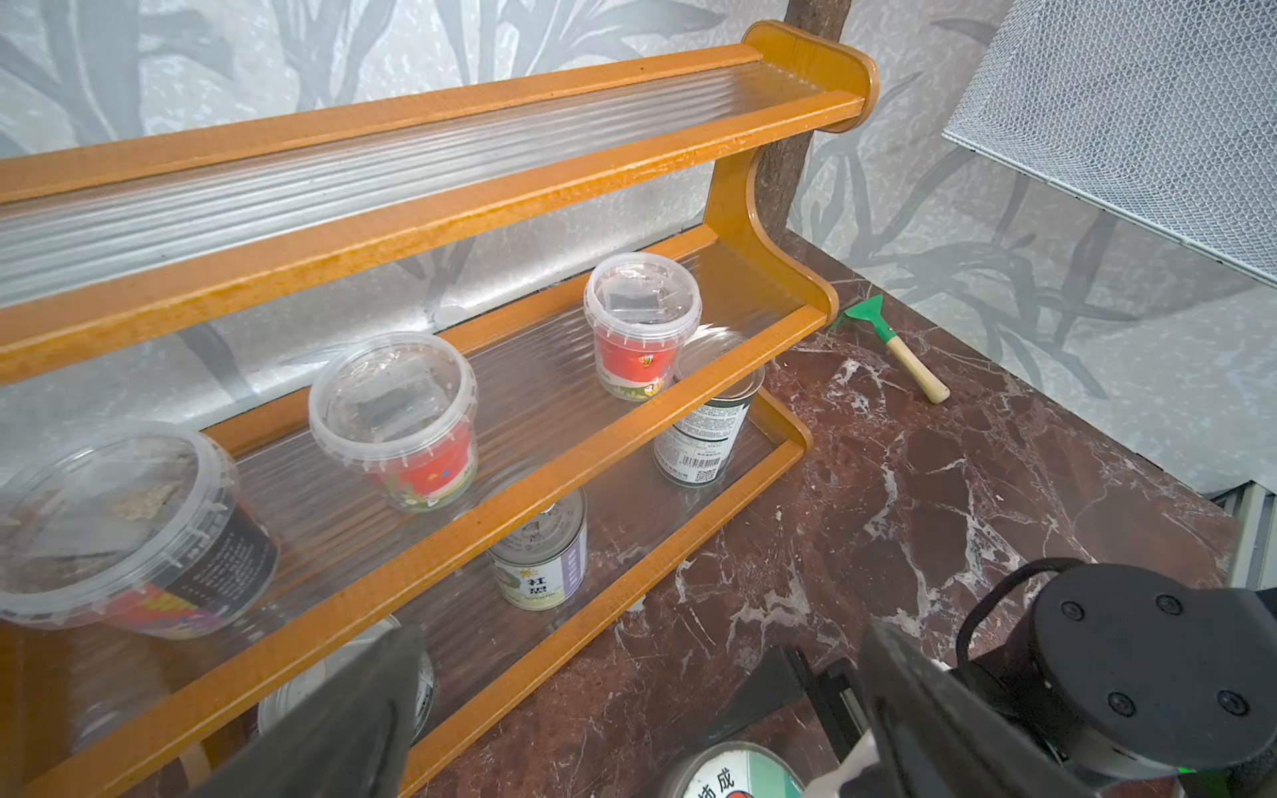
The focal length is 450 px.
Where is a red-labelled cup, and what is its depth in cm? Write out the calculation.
Location: (640, 292)
Opposite edges: (595, 334), (700, 313)
Size in pixels = sqrt((700 - 595)^2 + (334 - 313)^2) = 107 px
True size ≈ 6.0 cm
Depth = focal length * true size / size in pixels = 450 * 6.0 / 107 = 25.2 cm
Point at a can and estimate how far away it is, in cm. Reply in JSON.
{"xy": [694, 447], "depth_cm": 37.2}
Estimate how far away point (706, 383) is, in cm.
30.4
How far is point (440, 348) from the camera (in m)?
0.22
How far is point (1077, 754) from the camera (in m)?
0.16
